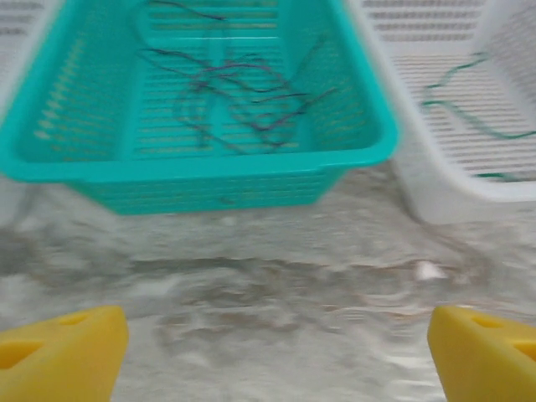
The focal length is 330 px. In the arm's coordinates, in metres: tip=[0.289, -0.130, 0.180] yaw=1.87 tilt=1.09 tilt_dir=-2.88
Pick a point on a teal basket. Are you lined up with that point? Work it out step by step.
Teal basket: pixel (201, 167)
Where the gripper would land if it went straight down: (259, 394)
Offset right in the image: about -0.041 m
Offset up in the image: about 0.106 m
Image right, in the arm's axes = (cos(yaw), sin(yaw)) = (cos(1.87), sin(1.87)) = (-0.295, 0.956)
Image up, in the arm's axes = (-sin(yaw), cos(yaw)) = (-0.956, -0.295)
Move = offset right * image right + offset up * image up = -0.041 * (-0.295, 0.956) + 0.106 * (-0.956, -0.295) = (-0.089, -0.070) m
Goal = tip + move = (0.289, -0.130) + (-0.089, -0.070) = (0.200, -0.200) m
Length of the move = sqrt((-0.089)^2 + (-0.070)^2) = 0.113 m
Lined up (within 0.02 m)? 0.113 >= 0.02, so no
